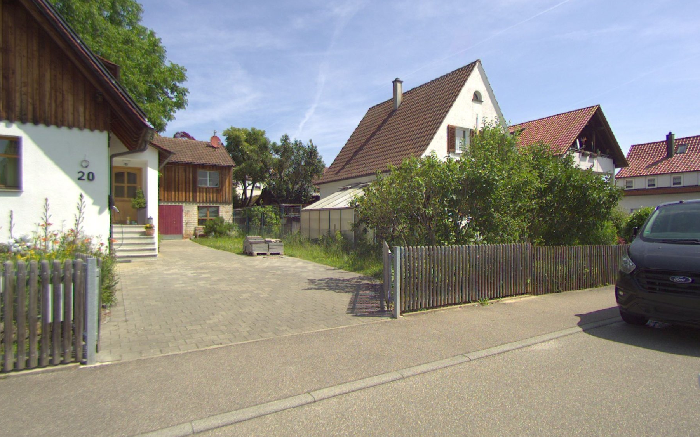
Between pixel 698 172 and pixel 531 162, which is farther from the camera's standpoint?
pixel 698 172

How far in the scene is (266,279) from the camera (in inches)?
346

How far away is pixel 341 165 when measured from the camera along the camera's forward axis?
2282cm

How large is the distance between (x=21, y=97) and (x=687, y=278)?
13.9 meters

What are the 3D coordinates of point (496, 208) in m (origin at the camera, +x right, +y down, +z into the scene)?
(3.41, -0.22, 8.93)

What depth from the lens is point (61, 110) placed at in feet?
32.6

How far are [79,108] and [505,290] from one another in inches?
453

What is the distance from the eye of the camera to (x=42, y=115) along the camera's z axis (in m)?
9.77

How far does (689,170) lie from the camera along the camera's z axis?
32.3 metres

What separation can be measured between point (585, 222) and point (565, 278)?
2.24m

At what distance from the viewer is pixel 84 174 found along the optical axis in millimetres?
10301

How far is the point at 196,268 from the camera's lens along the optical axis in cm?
1003

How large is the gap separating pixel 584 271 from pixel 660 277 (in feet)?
15.7

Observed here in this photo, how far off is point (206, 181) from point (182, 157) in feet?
7.82

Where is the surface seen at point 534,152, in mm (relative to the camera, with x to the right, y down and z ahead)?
(5059, -1729, 10547)

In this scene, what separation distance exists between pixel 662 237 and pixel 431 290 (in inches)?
140

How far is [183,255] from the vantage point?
41.4ft

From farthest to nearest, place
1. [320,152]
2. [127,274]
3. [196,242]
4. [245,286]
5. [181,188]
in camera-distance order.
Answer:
1. [320,152]
2. [181,188]
3. [196,242]
4. [127,274]
5. [245,286]

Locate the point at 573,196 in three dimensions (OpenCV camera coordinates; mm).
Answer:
(5830, -555, 10051)

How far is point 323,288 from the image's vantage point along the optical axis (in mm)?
8110

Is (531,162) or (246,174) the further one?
(246,174)

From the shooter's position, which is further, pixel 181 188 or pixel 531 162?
pixel 181 188

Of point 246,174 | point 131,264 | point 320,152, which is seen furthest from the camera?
point 246,174
